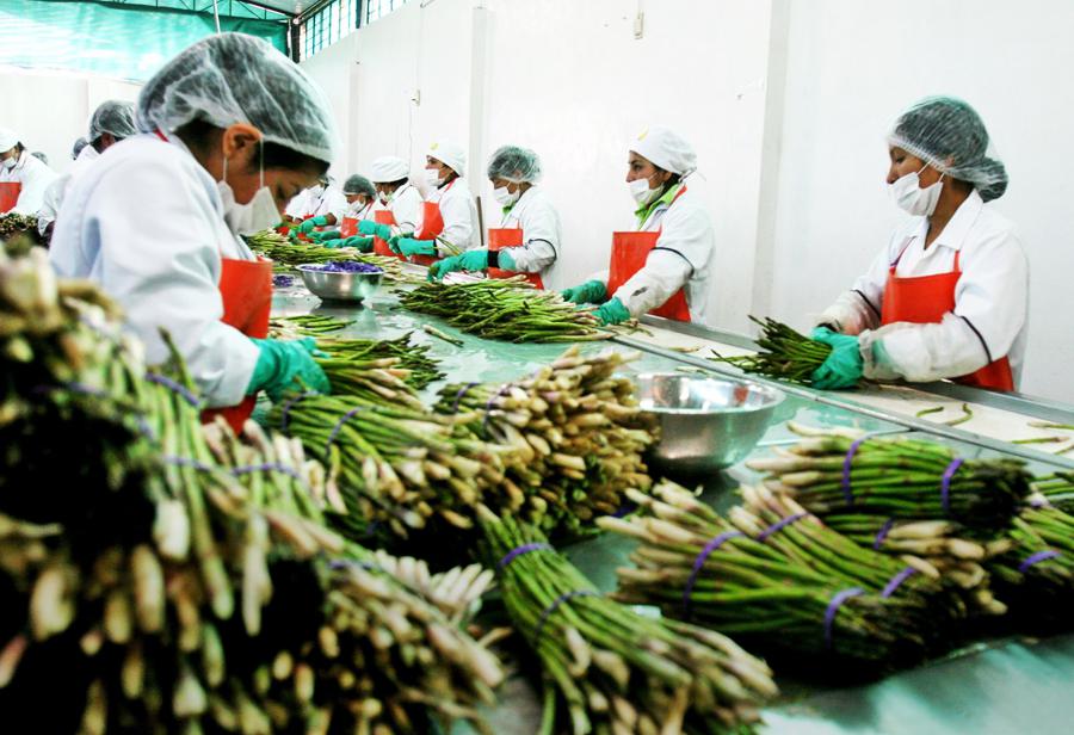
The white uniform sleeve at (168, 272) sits 1.29 metres from the camera.
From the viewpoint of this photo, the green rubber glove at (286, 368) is 1.41 metres away.
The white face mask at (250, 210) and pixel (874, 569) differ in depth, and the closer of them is pixel (874, 569).
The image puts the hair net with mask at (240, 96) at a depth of 1.46 metres.
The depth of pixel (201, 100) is 1.46 metres.
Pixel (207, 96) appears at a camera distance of 1.46 metres.
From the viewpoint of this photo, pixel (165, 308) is 1.29 metres away.
